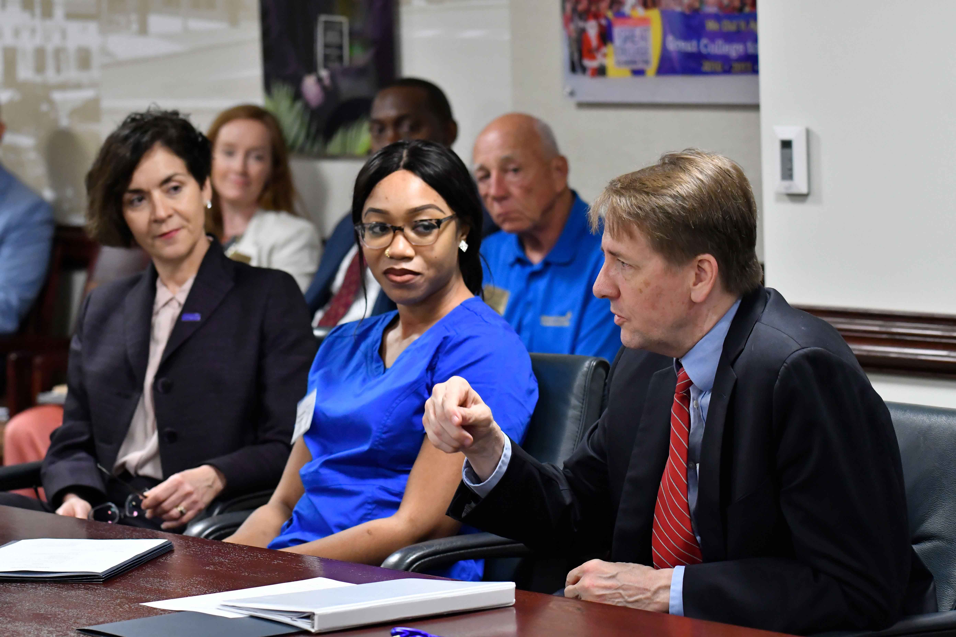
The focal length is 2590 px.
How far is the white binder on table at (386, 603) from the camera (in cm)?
285.3
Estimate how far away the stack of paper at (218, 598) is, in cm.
291.2
